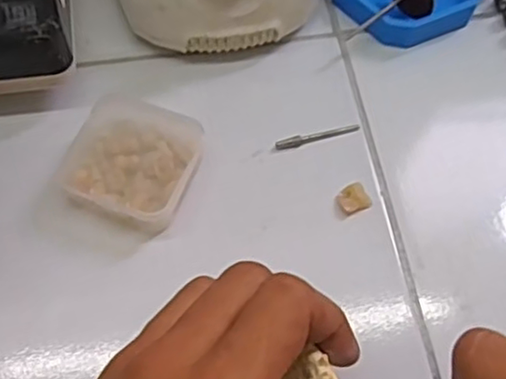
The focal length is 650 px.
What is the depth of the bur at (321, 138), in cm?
32.2
